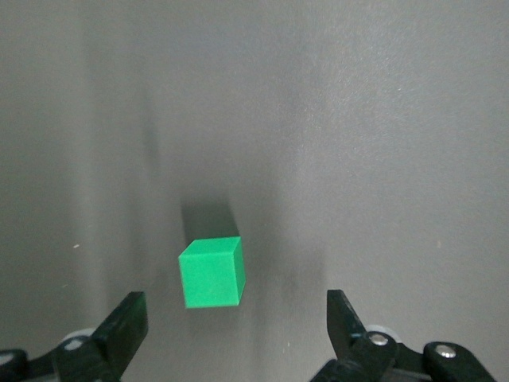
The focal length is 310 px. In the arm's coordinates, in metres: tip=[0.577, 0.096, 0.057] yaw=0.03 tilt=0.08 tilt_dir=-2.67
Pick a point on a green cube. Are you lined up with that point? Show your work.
Green cube: pixel (211, 263)
Spot straight below the gripper: (245, 280)
Error right in the image ≈ -0.019 m
Error up in the image ≈ 0.018 m
Image right, in the arm's axes = (cos(yaw), sin(yaw)) = (cos(0.03), sin(0.03)) = (1.000, 0.030)
Image up, in the arm's axes = (-sin(yaw), cos(yaw)) = (-0.030, 1.000)
Move = error right · image right + error up · image up = -0.019 · (1.000, 0.030) + 0.018 · (-0.030, 1.000) = (-0.020, 0.017) m
Target = tip + move = (0.577, 0.096) + (-0.020, 0.017) = (0.557, 0.113) m
Length of the move = √((-0.020)² + 0.017²) = 0.026 m
Lined up (within 0.02 m)? 0.026 ≥ 0.02, so no
